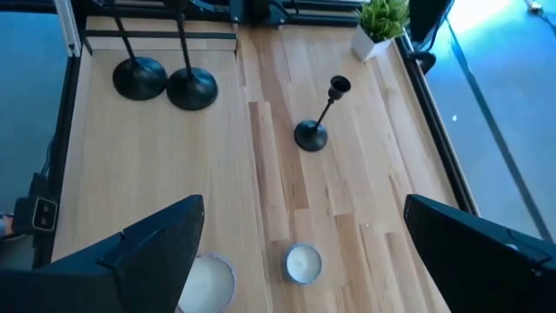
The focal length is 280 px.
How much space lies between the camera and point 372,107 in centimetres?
64.0

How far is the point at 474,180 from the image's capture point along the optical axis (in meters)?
1.697

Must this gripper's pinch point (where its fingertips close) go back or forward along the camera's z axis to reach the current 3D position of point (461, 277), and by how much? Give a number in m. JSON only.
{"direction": "back", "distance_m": 0.031}

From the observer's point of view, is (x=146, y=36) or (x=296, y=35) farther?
(x=296, y=35)

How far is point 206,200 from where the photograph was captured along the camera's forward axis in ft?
1.116

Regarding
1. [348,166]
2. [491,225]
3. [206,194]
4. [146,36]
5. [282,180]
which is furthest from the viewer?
[348,166]

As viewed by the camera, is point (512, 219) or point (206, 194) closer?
point (206, 194)

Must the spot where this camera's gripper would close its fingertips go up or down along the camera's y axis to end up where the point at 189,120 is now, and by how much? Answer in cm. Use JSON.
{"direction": "up", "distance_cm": 6.7}

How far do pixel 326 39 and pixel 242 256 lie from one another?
0.573 meters

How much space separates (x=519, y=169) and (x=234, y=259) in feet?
7.140

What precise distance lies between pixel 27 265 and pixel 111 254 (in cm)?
50.2

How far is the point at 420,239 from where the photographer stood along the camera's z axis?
9.6 centimetres

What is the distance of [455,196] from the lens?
1.928 ft

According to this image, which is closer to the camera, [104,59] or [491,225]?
[491,225]

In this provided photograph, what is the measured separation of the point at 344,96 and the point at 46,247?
602mm

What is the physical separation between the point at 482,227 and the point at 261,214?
43.9 centimetres

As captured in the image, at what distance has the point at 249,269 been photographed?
1.047 ft

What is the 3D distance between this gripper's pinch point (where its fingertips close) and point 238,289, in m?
0.244

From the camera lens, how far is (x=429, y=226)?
0.091 meters

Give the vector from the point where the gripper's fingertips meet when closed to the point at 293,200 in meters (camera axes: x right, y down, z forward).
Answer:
(0.008, 0.062, 0.409)

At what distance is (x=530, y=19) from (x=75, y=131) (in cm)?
347.4

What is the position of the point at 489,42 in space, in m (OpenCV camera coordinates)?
(1.679, -0.930, 2.259)

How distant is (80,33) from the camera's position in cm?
56.5

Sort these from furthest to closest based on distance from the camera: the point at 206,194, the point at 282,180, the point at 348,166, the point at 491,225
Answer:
the point at 348,166 → the point at 282,180 → the point at 206,194 → the point at 491,225

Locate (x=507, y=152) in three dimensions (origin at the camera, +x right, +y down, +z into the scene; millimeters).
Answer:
(1487, -25, 1839)

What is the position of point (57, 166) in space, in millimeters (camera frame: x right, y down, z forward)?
(-373, 17, 458)

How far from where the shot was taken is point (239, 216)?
341mm
